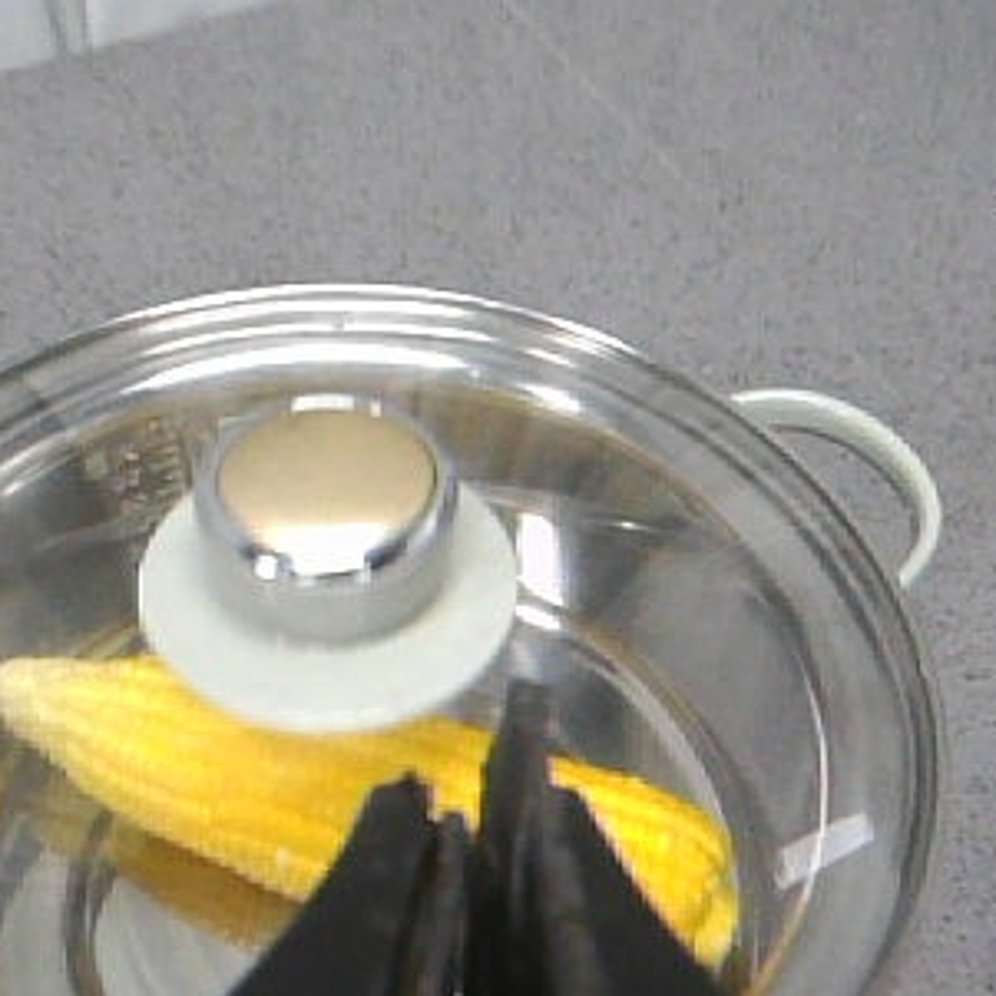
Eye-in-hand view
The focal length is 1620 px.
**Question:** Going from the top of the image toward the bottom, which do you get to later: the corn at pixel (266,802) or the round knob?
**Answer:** the corn

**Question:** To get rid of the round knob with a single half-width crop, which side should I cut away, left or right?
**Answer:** left

